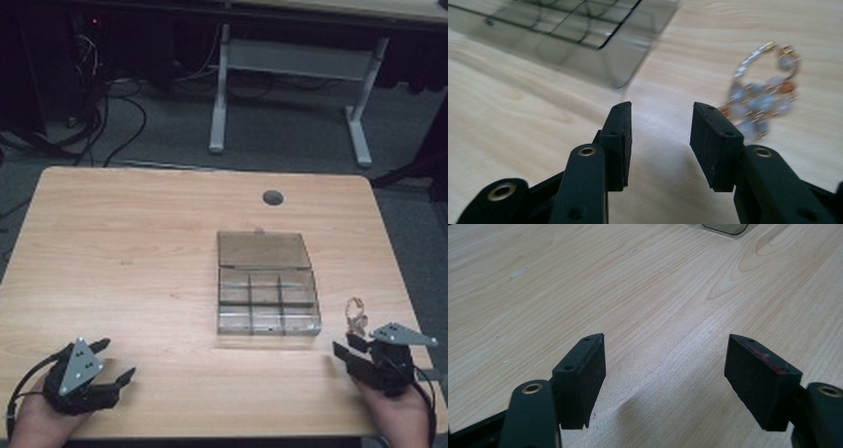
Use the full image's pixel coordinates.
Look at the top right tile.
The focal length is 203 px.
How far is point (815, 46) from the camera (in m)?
0.150
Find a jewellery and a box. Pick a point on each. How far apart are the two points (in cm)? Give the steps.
Jewellery: pixel (764, 93), depth ≈ 13.3 cm
Box: pixel (588, 37), depth ≈ 17.9 cm
Offset across the image ≈ 14.0 cm
Depth offset = 17.9 - 13.3 = 4.6 cm
Straight-line distance = √(offset across the image² + depth offset²) = √(14.0² + 4.6²) = 14.7 cm
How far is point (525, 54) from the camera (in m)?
0.177
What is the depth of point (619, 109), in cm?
9.1
